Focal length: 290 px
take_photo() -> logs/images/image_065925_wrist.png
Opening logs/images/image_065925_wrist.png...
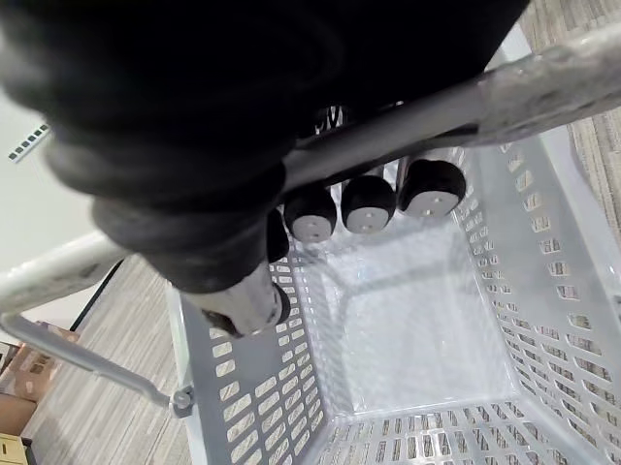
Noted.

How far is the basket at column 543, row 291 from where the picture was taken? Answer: Somewhere near 0.178 m.
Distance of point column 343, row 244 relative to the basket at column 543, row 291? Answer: Estimated: 0.220 m.
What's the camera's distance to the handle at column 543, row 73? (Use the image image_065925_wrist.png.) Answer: 0.059 m, roughly.
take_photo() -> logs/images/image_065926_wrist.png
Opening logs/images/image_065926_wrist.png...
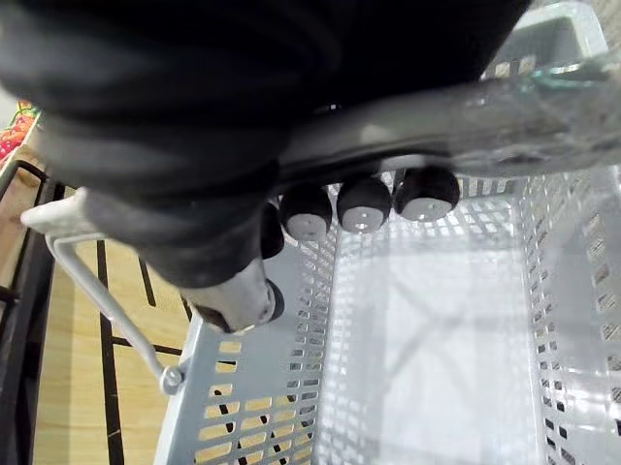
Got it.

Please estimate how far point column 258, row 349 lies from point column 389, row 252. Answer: That's roughly 0.196 m.
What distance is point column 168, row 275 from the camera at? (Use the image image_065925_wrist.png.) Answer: 0.068 m.
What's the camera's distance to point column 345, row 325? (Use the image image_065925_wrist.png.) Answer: Maybe 0.356 m.
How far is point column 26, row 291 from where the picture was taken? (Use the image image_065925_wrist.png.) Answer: About 0.096 m from the camera.
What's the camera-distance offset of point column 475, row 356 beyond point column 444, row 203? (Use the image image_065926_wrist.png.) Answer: Estimated 0.197 m.
